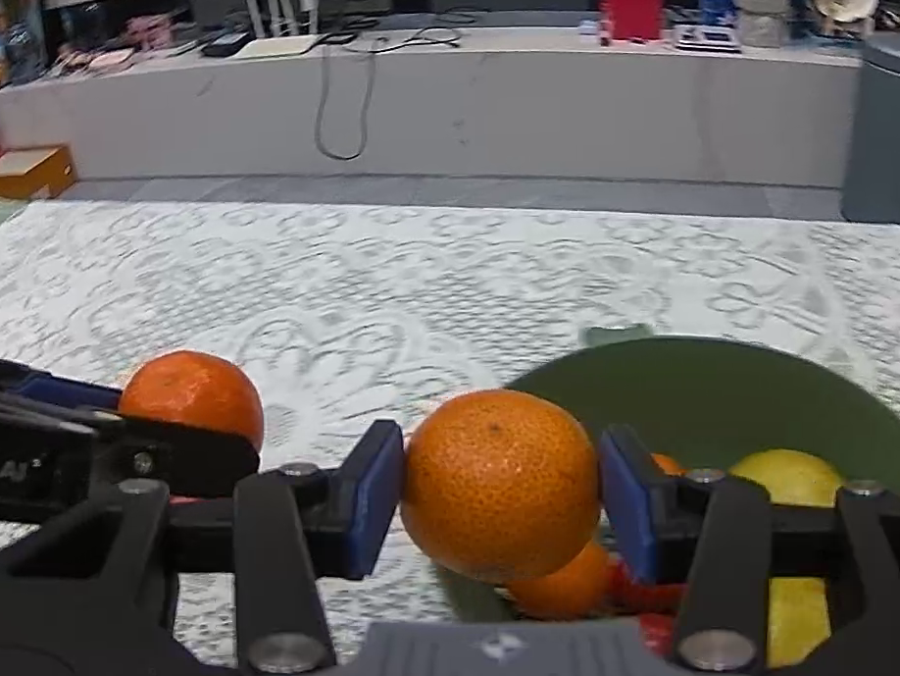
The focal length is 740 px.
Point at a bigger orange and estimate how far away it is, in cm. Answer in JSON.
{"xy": [501, 466], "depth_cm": 13.5}
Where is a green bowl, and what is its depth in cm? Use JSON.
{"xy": [708, 404], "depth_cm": 32.4}
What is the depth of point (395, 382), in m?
0.442
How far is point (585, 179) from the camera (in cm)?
170.5
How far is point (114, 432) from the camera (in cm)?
14.7
